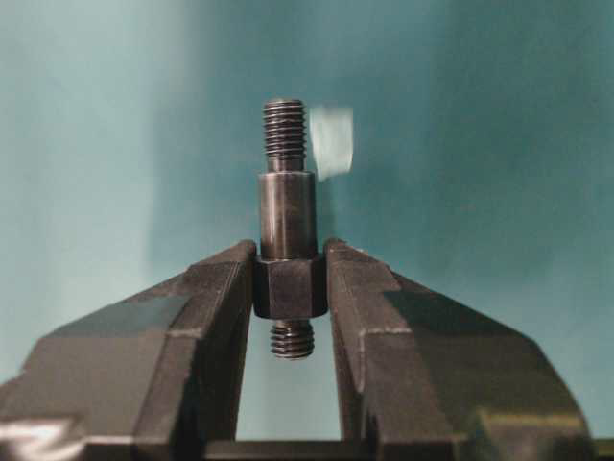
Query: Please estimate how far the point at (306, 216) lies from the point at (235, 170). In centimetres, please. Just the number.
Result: 3.8
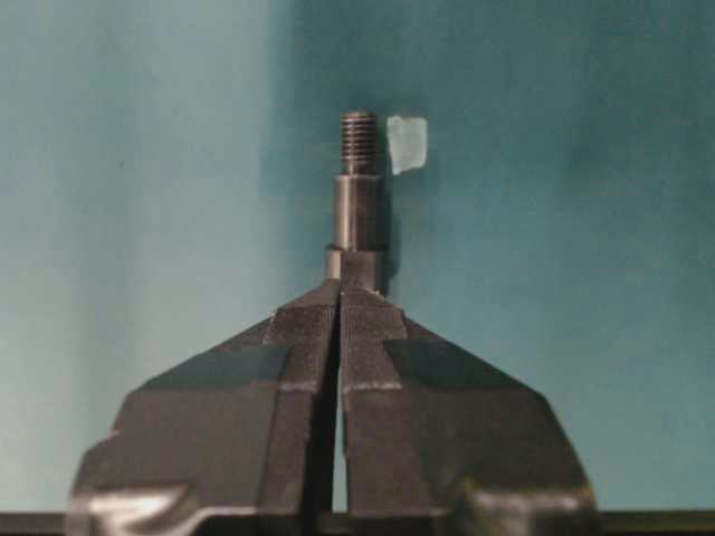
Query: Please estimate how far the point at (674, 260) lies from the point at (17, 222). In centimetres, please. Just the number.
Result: 21.0
